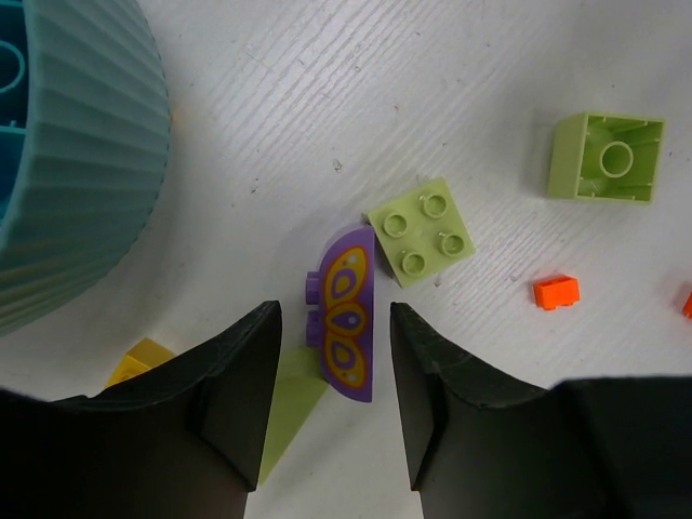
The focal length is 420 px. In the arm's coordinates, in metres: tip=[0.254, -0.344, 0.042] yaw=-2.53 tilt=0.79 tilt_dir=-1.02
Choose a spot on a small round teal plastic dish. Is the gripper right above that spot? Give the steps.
Small round teal plastic dish: pixel (84, 112)
Where the gripper would land: (332, 311)
Error right in the picture ≈ -0.050 m
Error up in the picture ≈ 0.054 m
Picture right, in the arm's axes = (cos(yaw), sin(yaw)) = (cos(-2.53), sin(-2.53)) = (-0.819, -0.574)
Picture up, in the arm's axes = (-sin(yaw), cos(yaw)) = (0.574, -0.819)
Move = error right * picture right + error up * picture up = -0.050 * (-0.819, -0.574) + 0.054 * (0.574, -0.819) = (0.072, -0.016) m
Target = tip + move = (0.254, -0.344) + (0.072, -0.016) = (0.326, -0.360) m
Distance to move = sqrt(0.072^2 + (-0.016)^2) = 0.074 m
Lined up (within 0.02 m)? 0.074 >= 0.02, so no
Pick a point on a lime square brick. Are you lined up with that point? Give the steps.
Lime square brick: pixel (424, 238)
Where the gripper would land: (332, 311)
Error right in the picture ≈ 0.034 m
Error up in the picture ≈ 0.025 m
Picture right, in the arm's axes = (cos(yaw), sin(yaw)) = (cos(-2.53), sin(-2.53)) = (-0.819, -0.574)
Picture up, in the arm's axes = (-sin(yaw), cos(yaw)) = (0.574, -0.819)
Move = error right * picture right + error up * picture up = 0.034 * (-0.819, -0.574) + 0.025 * (0.574, -0.819) = (-0.013, -0.040) m
Target = tip + move = (0.254, -0.344) + (-0.013, -0.040) = (0.241, -0.384) m
Distance to move = sqrt((-0.013)^2 + (-0.040)^2) = 0.042 m
Lined up (within 0.02 m)? 0.042 >= 0.02, so no
